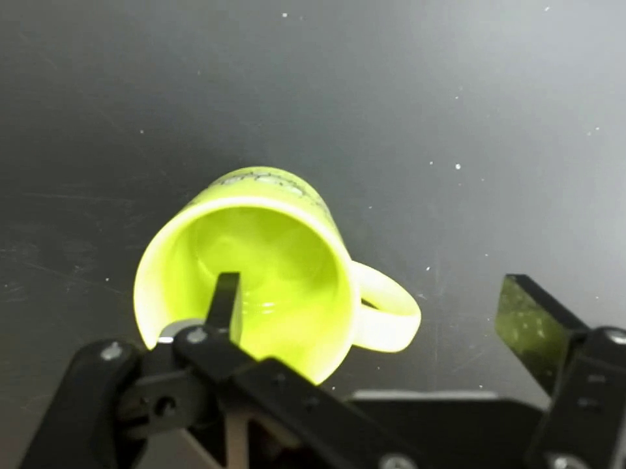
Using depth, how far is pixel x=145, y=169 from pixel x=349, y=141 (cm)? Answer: It comes to 11.2 cm.
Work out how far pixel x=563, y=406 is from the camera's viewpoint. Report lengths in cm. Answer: About 8.7 cm from the camera.
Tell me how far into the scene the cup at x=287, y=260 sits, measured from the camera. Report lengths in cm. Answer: 24.9 cm, roughly.
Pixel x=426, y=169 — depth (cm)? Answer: Pixel x=426, y=169 sits about 26.5 cm away.
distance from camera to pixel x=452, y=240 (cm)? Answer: Around 27.7 cm.
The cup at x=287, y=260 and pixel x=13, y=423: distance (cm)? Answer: My estimate is 21.9 cm.
